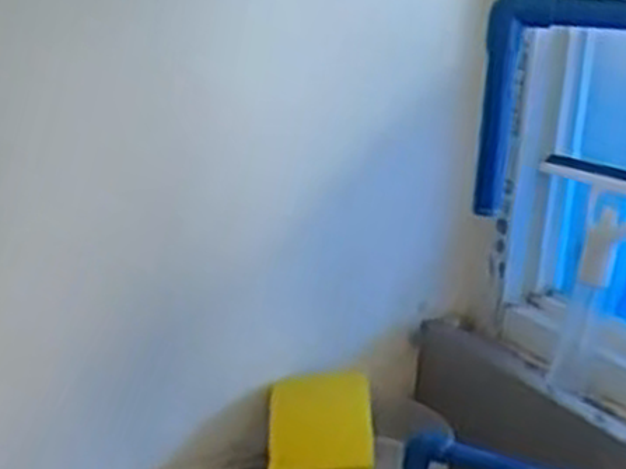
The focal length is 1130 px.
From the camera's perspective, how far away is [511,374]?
3.469 feet

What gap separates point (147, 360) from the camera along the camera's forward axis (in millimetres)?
1101

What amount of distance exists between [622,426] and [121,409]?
1.560ft

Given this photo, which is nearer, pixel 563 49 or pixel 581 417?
pixel 581 417

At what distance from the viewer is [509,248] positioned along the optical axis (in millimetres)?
1201

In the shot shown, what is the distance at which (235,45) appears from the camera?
105.9 cm

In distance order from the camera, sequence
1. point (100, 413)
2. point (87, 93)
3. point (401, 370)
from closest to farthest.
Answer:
1. point (87, 93)
2. point (100, 413)
3. point (401, 370)

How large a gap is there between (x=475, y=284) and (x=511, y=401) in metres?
0.253

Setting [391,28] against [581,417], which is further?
[391,28]

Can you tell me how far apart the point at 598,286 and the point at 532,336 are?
0.179 metres

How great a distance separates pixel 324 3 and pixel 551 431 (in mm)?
459

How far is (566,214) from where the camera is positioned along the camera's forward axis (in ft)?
3.930

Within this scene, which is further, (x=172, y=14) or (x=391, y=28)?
(x=391, y=28)

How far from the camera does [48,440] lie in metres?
1.056

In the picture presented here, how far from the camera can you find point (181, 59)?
103.2cm

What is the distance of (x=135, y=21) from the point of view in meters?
0.989

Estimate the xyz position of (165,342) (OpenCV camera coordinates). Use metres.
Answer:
(-0.145, 0.106, 1.104)

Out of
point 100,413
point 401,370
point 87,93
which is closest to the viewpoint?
point 87,93

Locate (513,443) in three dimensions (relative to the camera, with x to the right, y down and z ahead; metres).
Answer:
(0.188, 0.196, 1.052)

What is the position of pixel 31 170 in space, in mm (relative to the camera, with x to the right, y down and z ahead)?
(-236, -54, 947)

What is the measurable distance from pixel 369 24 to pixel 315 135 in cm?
12.2

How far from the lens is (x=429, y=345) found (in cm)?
121.4

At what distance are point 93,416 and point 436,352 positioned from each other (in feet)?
1.207
